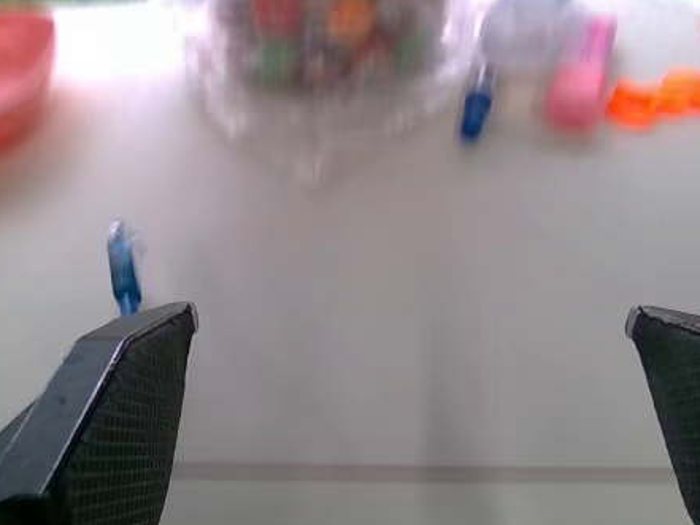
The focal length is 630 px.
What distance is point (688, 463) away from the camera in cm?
8.6

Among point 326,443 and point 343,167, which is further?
point 343,167

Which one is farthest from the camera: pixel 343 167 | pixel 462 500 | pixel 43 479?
pixel 343 167

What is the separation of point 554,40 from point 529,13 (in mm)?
29

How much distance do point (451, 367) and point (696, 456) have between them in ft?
0.34

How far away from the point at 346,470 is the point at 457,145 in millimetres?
174

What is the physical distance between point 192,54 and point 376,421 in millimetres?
255

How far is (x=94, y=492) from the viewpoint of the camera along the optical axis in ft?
0.20

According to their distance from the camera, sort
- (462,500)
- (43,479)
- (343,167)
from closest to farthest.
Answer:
(43,479) < (462,500) < (343,167)

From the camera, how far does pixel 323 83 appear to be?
1.052 feet

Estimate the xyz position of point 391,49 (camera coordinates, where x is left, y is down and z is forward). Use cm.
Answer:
(-2.0, -10.6, 31.9)

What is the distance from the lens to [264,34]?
314 mm

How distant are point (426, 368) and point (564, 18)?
26.7 cm

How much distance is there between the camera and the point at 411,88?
31.5 centimetres

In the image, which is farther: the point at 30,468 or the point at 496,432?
the point at 496,432

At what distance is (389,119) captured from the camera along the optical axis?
0.30 meters

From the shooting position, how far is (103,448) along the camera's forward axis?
0.06 m

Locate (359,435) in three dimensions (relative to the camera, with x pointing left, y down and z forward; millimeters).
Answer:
(-2, 47, 168)

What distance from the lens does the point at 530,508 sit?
150 mm

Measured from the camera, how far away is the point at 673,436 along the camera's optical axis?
9.1 centimetres

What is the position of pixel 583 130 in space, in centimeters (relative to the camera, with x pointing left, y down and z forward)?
(-10.8, -6.1, 30.1)

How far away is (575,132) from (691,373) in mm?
233
